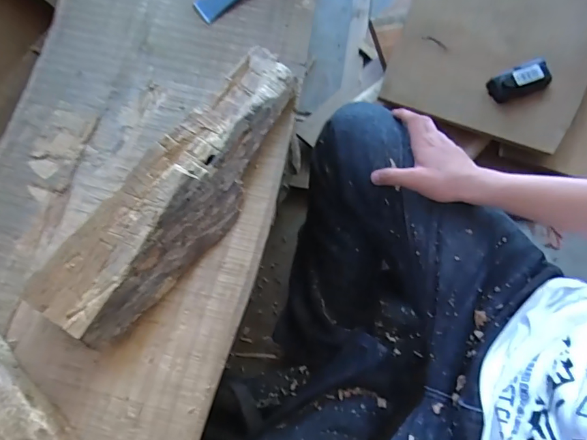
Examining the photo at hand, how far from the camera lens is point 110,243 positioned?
1.293ft

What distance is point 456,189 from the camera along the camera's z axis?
1.617 feet

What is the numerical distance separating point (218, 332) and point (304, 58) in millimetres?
348

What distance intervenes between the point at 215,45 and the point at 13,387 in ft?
1.396

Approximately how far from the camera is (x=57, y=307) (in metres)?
0.371

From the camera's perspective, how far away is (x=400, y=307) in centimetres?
65.9

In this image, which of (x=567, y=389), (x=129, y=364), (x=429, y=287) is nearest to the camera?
(x=567, y=389)

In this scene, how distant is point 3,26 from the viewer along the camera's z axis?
650mm

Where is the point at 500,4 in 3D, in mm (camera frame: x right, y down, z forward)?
(380, -396, 795)

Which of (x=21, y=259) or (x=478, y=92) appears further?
(x=478, y=92)

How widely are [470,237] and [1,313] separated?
51.7 cm

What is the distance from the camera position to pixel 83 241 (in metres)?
0.390

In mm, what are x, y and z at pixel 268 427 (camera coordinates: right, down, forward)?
(-34, 285, 582)

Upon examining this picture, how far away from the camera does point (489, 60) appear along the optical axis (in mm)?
786

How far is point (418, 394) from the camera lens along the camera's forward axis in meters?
0.605

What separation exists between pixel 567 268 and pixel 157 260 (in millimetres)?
731

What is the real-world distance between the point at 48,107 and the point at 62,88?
0.029m

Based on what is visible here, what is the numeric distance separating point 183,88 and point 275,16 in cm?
15.2

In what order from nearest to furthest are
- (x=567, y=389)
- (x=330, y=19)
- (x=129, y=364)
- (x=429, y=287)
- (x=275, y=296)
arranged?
1. (x=567, y=389)
2. (x=129, y=364)
3. (x=429, y=287)
4. (x=275, y=296)
5. (x=330, y=19)

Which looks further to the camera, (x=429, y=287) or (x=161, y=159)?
(x=429, y=287)

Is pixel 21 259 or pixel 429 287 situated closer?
pixel 21 259

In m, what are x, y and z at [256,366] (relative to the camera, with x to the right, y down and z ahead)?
(-0.062, 0.244, 0.708)

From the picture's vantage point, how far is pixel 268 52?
0.508 meters
